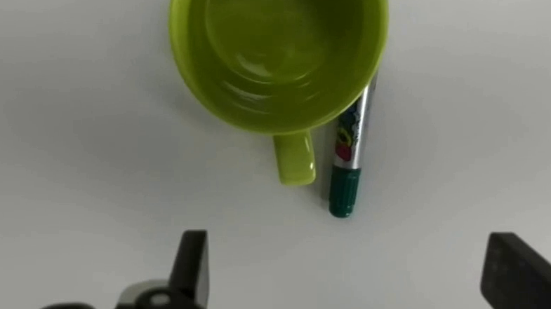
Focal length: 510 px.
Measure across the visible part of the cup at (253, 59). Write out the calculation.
Real size: about 8.2 cm
Edge pixels: (175, 59), (379, 59)
Apparent size = 379 - 175 = 204 px
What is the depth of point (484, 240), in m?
0.336
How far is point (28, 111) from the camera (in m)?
0.310
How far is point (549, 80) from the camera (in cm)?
29.9
